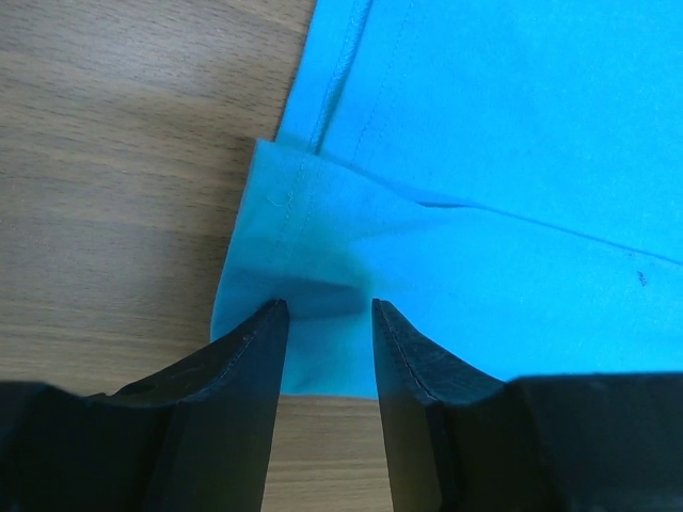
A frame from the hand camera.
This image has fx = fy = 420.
Tell which is farther away: the point at x=583, y=41 or the point at x=239, y=385.
A) the point at x=583, y=41 B) the point at x=239, y=385
Answer: A)
Tell which is farther away: the point at x=95, y=57 or the point at x=444, y=113.
A) the point at x=444, y=113 B) the point at x=95, y=57
Answer: A)
Tell which is farther away: the point at x=234, y=208 or the point at x=644, y=147.
A) the point at x=644, y=147 B) the point at x=234, y=208
Answer: A)
Measure the point at x=644, y=147 to the point at x=95, y=57, straight line.
A) 14.0 cm B) 20.0 cm
Answer: B)
Work out how far the point at x=234, y=208 is from the point at x=583, y=41.
A) 8.6 cm B) 13.7 cm C) 21.9 cm D) 34.8 cm
Answer: B)
Quick one: depth of the point at x=318, y=258?
A) 14.8 cm B) 7.0 cm C) 3.3 cm
Answer: A)
what is distance between the point at x=444, y=113 and the point at x=239, y=385
A) 21.0 cm B) 11.1 cm
Answer: B)
